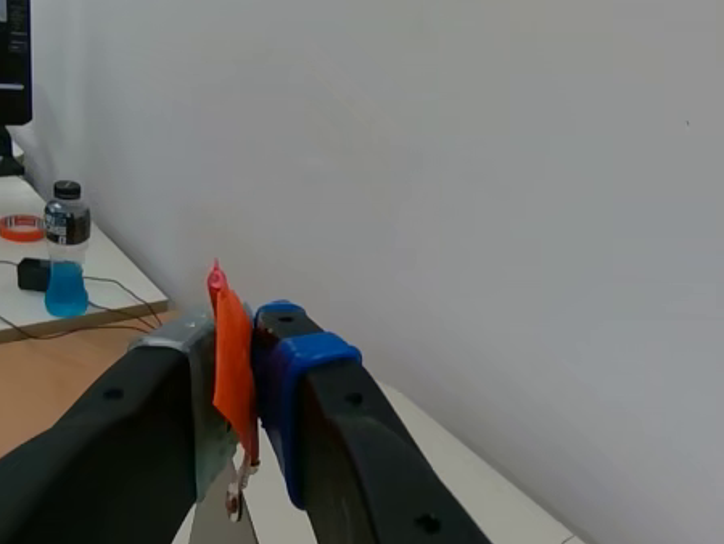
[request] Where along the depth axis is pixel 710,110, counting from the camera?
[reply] 0.50 meters.
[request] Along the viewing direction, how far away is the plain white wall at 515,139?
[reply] 0.61 meters.
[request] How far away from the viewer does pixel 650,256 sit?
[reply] 0.54 meters.
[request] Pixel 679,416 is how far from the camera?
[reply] 0.54 meters.
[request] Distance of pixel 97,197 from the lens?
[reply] 1.30 meters.
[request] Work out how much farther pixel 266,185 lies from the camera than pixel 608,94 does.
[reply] 0.34 meters.
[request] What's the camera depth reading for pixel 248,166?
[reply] 0.91 meters.
